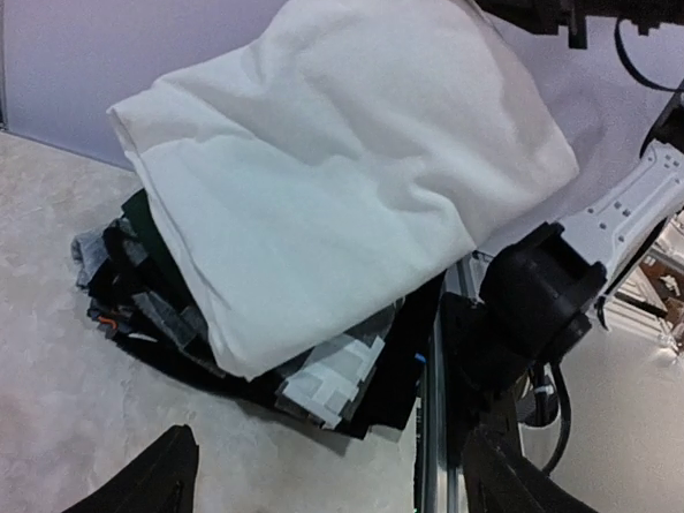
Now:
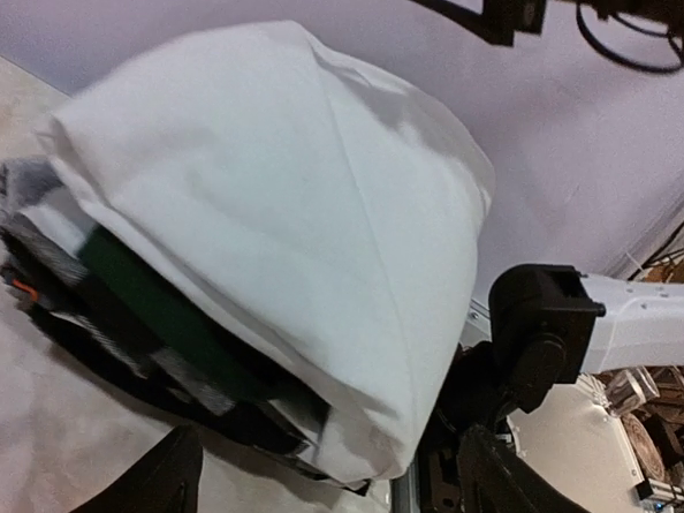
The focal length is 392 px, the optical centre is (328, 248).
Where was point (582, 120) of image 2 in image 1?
[572, 70]
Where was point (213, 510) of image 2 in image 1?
[259, 464]
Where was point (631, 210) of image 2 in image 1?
hidden
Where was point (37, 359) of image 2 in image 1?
[124, 371]
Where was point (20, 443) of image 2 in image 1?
[116, 429]
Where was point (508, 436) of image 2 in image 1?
[548, 387]
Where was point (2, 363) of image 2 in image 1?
[99, 378]
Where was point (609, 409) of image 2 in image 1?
[679, 351]
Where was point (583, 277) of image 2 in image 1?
[570, 229]
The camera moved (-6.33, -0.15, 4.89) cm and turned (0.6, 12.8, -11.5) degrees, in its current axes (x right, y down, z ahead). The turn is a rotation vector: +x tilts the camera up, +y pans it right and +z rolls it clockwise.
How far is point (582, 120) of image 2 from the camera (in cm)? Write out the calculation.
Same point in image 1: (572, 70)
Lens distortion: too large to triangulate
Estimated depth ≈ 37.4 cm
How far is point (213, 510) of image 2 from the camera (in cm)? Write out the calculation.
Same point in image 1: (259, 464)
Lens distortion: too large to triangulate
Estimated depth ≈ 15.5 cm
